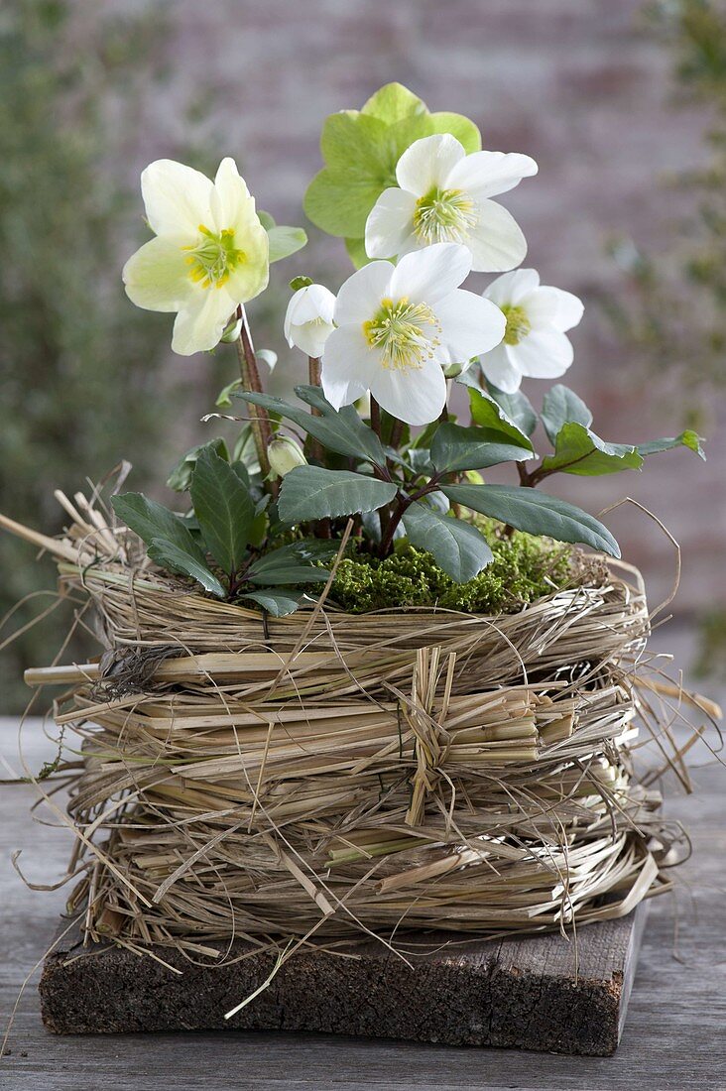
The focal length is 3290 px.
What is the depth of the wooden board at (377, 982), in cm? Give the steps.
Endpoints: (41, 1005), (633, 978)
Actual size: about 22.3 cm
Size in the image = sqrt((633 - 41)^2 + (1005 - 978)^2) = 593 px
Depth = focal length * actual size / size in the image = 3290 * 22.3 / 593 = 123.7 cm
